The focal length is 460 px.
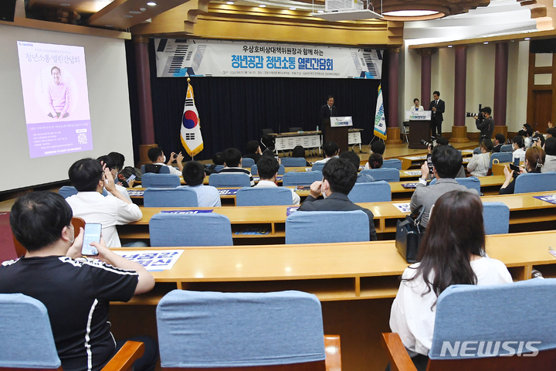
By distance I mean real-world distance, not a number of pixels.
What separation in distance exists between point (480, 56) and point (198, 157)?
8817mm

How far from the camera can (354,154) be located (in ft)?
16.3

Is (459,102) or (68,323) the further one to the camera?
(459,102)

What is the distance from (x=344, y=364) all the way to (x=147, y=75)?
8263 millimetres

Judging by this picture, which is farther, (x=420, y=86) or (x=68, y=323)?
(x=420, y=86)

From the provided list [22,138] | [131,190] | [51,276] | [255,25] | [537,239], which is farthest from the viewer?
[255,25]

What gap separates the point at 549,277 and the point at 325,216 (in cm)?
109

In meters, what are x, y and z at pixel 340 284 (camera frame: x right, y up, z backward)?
(0.29, -0.46, -2.12)

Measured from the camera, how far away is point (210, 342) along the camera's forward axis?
4.41 feet

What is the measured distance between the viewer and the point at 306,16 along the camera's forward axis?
11.2m

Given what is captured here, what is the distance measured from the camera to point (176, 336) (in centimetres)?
135

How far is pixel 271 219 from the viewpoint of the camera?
306 centimetres

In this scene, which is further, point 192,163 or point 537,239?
point 192,163

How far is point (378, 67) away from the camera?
12.9 metres

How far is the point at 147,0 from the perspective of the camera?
20.6 feet

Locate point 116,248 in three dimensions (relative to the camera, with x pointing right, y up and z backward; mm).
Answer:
(-855, -333, -2412)

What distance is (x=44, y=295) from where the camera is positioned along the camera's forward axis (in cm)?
152

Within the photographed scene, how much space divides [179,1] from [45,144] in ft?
9.70

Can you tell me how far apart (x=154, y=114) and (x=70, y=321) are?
9039mm

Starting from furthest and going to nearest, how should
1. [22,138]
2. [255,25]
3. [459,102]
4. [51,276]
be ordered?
1. [459,102]
2. [255,25]
3. [22,138]
4. [51,276]

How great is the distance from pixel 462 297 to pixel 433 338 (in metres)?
0.16

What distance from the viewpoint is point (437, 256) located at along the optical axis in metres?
1.54

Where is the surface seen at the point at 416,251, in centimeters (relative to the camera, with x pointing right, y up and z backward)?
(61, -29, -202)
